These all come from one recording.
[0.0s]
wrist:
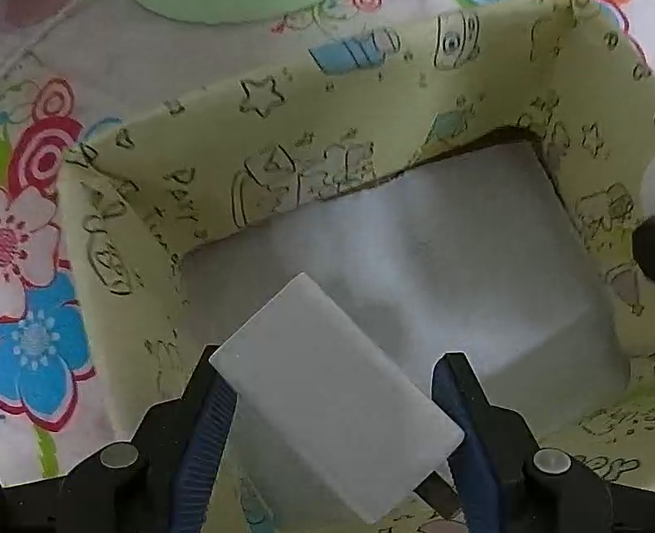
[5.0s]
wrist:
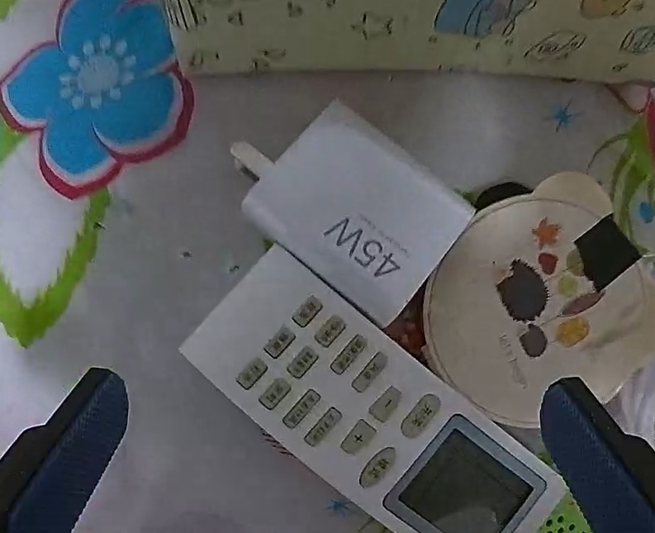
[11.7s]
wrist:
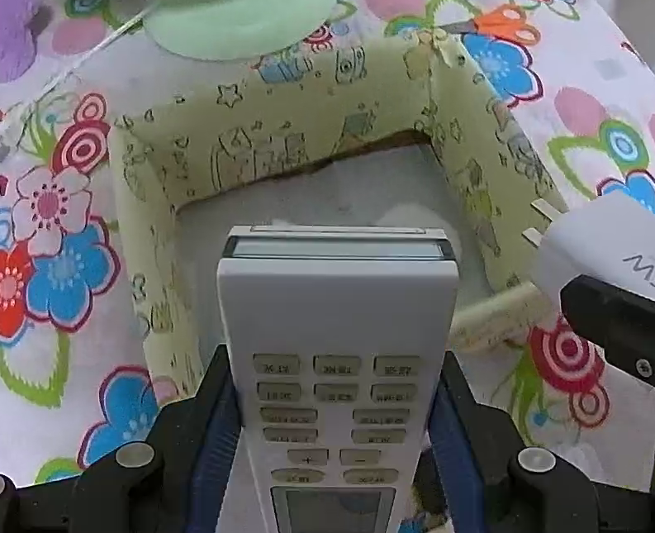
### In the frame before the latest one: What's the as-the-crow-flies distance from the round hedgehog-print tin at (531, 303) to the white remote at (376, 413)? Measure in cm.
The distance is about 5.8 cm.

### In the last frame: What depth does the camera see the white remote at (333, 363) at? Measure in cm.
Estimated at 10.2 cm.

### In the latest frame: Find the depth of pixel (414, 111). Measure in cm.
About 30.5 cm.

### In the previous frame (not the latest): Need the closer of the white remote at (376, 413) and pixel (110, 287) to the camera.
Going with the white remote at (376, 413).

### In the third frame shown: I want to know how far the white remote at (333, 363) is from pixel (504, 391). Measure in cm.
About 21.7 cm.

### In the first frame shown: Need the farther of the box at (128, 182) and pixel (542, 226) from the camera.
Pixel (542, 226) is further.

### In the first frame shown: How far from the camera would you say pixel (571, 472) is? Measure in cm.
7.2 cm or so.

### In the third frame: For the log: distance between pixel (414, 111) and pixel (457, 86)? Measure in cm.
Somewhere around 4.4 cm.

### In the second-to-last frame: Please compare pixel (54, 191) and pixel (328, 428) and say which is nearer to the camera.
Closer: pixel (328, 428)

